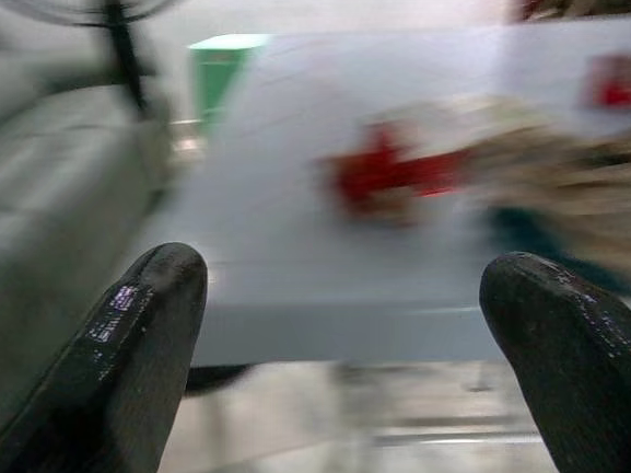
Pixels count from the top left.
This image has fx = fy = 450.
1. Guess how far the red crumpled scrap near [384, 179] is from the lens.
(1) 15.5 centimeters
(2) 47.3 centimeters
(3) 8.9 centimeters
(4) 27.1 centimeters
(4) 27.1 centimeters
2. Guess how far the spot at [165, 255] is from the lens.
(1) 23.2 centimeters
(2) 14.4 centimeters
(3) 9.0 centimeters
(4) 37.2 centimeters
(3) 9.0 centimeters
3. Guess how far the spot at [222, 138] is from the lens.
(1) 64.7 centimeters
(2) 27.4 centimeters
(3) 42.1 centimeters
(3) 42.1 centimeters
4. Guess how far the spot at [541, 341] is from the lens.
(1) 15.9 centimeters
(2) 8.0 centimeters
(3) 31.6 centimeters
(2) 8.0 centimeters
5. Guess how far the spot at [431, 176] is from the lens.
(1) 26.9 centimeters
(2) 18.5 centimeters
(1) 26.9 centimeters
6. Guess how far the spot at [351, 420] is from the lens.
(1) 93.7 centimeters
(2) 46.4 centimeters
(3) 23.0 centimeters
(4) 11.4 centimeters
(1) 93.7 centimeters
